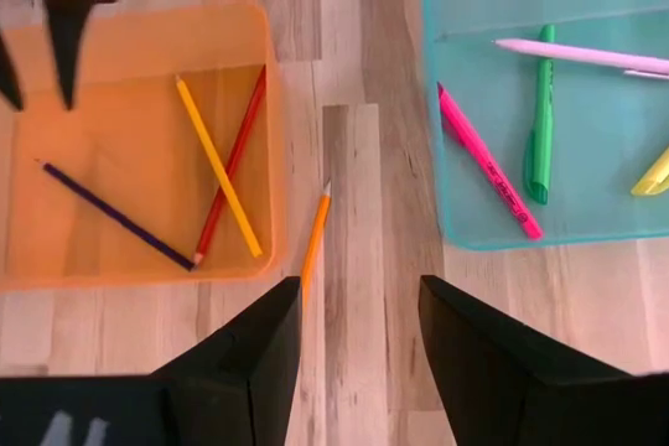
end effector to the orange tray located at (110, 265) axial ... 193 mm
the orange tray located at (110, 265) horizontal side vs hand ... left
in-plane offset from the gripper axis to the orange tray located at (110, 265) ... left: 186 mm, then down: 89 mm
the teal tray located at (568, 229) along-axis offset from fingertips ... 177 mm
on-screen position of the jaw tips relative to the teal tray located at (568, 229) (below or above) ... below
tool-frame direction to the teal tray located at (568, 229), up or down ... down
